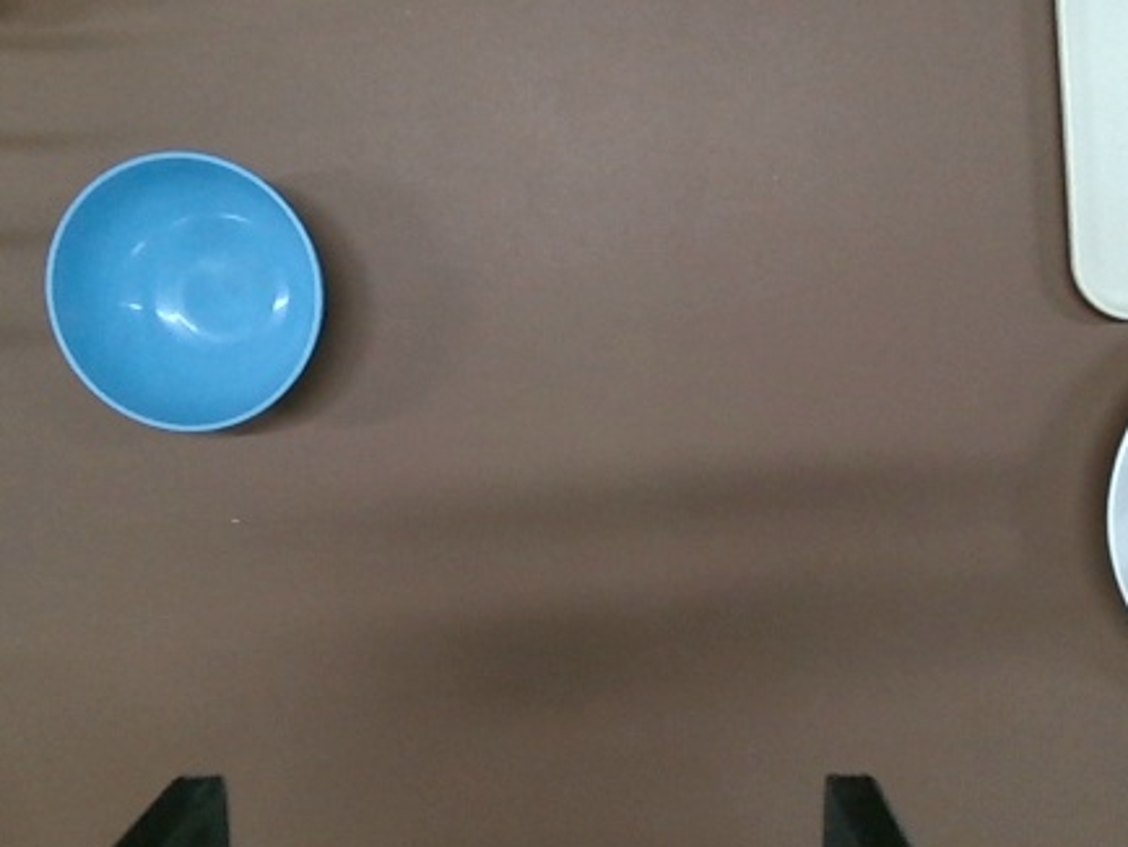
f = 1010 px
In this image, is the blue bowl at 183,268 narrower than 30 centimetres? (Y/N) Y
